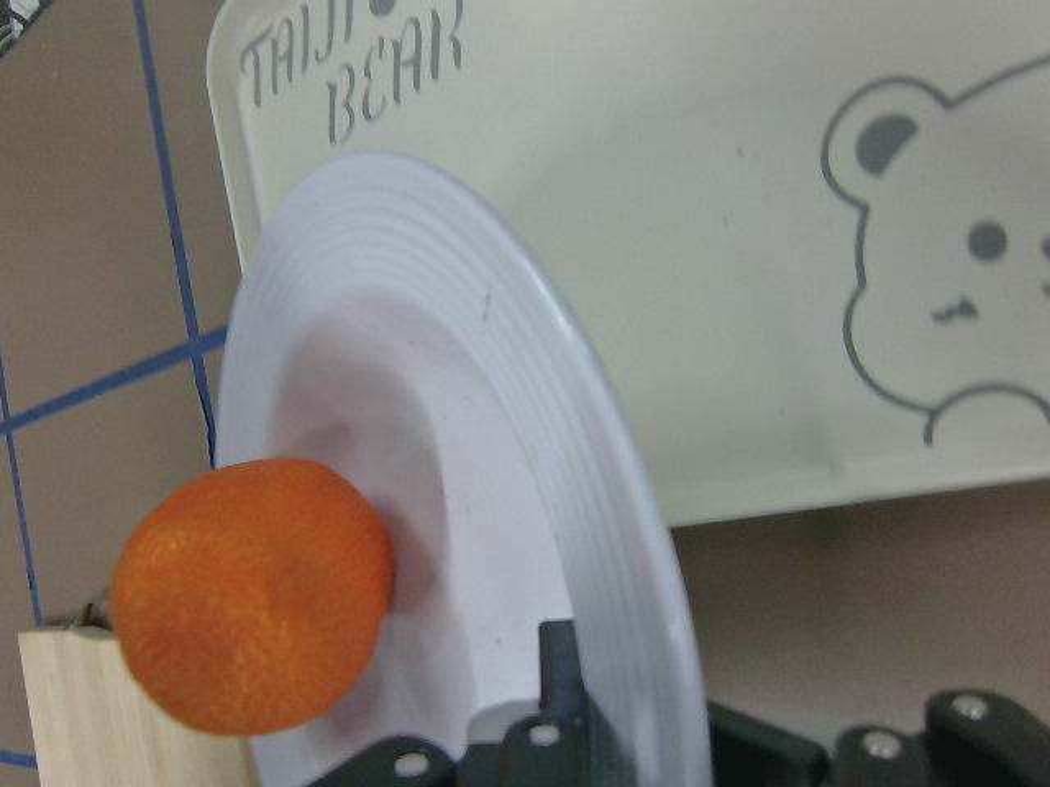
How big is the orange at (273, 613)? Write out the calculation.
Real size ≈ 6.4 cm
Edge pixels: (163, 503), (348, 688)
Apparent size = √((348 − 163)² + (688 − 503)²) = 262 px
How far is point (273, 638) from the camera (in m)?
0.161
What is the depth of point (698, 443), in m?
0.250
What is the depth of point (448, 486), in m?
0.186
